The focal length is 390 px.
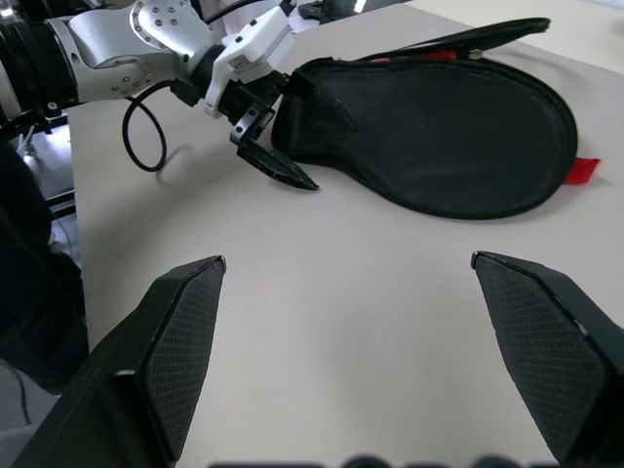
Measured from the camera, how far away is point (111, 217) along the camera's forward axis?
345 millimetres

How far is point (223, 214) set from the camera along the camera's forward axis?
33.3 centimetres

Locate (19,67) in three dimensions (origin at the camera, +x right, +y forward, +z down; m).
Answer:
(-0.193, 0.255, -0.112)

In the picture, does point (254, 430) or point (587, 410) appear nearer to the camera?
point (587, 410)

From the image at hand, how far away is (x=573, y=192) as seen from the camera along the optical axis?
1.008ft

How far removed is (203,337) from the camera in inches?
3.39

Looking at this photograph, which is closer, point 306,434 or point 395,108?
point 306,434

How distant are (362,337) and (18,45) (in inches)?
11.61

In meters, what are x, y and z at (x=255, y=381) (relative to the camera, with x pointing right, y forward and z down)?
(-0.029, 0.224, 0.087)

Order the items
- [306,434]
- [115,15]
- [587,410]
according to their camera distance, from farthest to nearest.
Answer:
[115,15], [306,434], [587,410]

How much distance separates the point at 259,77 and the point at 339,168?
0.343 ft

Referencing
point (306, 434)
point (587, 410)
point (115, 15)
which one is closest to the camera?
point (587, 410)

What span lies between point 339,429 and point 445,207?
18.1cm

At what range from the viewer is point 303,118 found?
36.8 cm

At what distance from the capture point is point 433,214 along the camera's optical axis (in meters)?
0.302

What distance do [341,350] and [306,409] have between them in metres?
0.040

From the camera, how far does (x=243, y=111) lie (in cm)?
32.3

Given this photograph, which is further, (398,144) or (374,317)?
(398,144)

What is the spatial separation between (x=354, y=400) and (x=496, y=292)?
14.1 centimetres

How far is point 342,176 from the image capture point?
351 millimetres

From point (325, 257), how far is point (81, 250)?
0.207 m

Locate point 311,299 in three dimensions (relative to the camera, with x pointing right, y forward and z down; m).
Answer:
(0.004, 0.260, 0.044)

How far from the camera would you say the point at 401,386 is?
0.211 m
